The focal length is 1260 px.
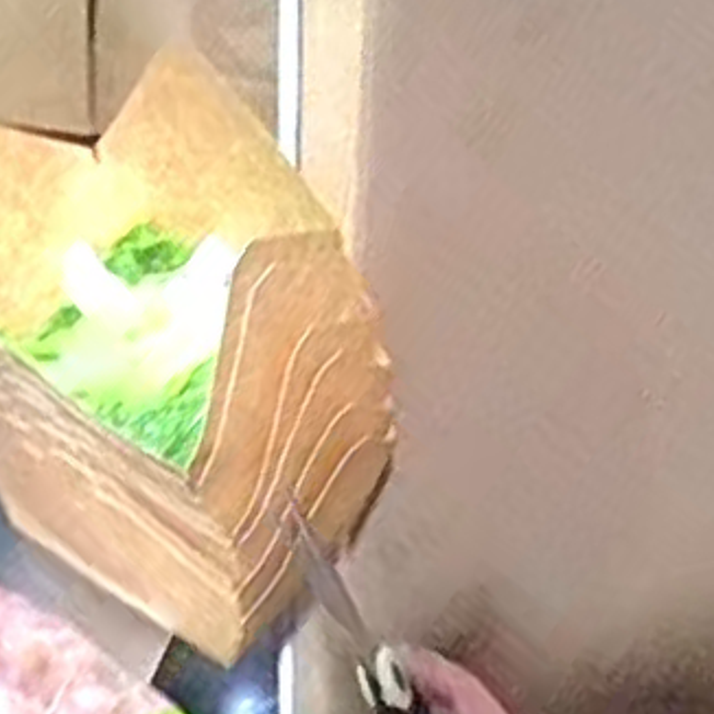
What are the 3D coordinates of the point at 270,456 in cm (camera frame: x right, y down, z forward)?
(-3.9, 4.5, 57.2)

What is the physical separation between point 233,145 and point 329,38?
0.081 metres

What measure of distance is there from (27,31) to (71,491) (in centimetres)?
54.8

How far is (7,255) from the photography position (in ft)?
2.130

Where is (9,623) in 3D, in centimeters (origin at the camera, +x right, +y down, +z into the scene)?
(-17.0, 12.9, 62.5)

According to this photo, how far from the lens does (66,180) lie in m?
0.682

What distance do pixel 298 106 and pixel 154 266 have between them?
148 millimetres

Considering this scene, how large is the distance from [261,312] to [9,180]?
0.637ft

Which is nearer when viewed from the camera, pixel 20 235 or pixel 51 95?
pixel 20 235

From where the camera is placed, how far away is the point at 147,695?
1.985 ft

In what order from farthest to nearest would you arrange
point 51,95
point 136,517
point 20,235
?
point 51,95, point 20,235, point 136,517

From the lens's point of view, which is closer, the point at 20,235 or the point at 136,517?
the point at 136,517

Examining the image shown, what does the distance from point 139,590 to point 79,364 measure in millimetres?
124

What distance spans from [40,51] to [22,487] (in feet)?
1.626

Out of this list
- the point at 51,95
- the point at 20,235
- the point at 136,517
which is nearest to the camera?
the point at 136,517

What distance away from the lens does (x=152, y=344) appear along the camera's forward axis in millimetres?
632

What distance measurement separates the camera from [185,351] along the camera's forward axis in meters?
0.623

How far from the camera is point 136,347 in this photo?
63.3cm

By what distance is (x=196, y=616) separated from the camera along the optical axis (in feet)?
2.106

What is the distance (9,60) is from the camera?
3.393 ft

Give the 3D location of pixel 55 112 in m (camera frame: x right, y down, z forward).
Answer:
(-0.255, -0.207, 1.049)

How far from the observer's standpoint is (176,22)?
992 mm
